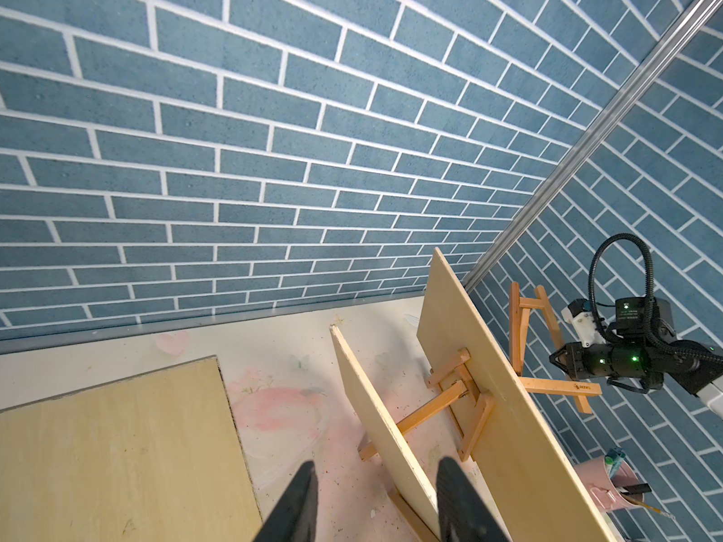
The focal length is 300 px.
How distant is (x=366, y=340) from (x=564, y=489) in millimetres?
466

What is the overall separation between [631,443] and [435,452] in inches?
18.95

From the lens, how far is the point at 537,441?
0.34 meters

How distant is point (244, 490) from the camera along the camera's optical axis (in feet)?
1.47

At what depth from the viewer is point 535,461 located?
0.35m

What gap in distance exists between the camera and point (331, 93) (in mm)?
414

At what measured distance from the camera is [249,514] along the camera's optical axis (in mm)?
431

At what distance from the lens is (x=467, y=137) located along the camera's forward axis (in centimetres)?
56.0

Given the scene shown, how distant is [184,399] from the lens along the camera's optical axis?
505mm

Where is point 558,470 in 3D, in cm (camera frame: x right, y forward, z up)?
(21.8, 31.0, -20.6)

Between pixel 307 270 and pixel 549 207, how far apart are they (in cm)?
65.4

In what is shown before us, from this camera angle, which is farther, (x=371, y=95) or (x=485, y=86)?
(x=485, y=86)

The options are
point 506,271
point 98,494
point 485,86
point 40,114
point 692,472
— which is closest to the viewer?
point 40,114

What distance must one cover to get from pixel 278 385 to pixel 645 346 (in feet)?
2.04

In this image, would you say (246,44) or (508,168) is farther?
(508,168)

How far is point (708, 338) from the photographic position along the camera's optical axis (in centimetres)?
54.8

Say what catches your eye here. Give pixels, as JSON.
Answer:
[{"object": "easel", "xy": [523, 324]}]

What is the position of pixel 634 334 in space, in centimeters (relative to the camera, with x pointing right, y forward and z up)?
(44.3, 46.1, -9.7)
